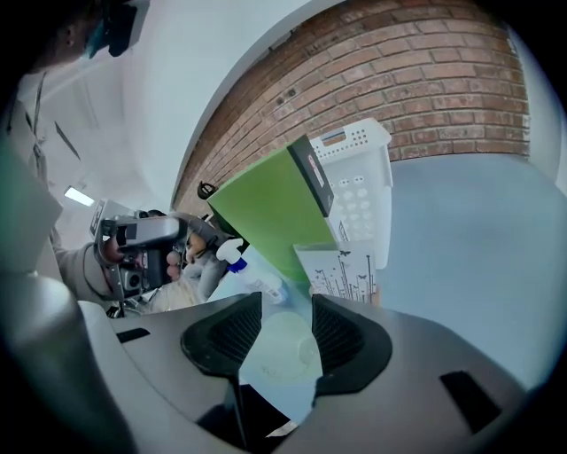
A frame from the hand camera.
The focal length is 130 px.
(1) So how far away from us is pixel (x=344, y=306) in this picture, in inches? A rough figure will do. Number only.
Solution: 3
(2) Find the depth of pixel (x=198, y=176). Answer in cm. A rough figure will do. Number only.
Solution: 132
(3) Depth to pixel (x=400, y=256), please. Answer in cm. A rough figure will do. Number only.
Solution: 20
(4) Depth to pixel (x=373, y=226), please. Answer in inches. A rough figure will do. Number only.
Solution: 6
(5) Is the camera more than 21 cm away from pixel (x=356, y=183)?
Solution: nope
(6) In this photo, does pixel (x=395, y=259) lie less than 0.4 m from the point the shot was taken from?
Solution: yep
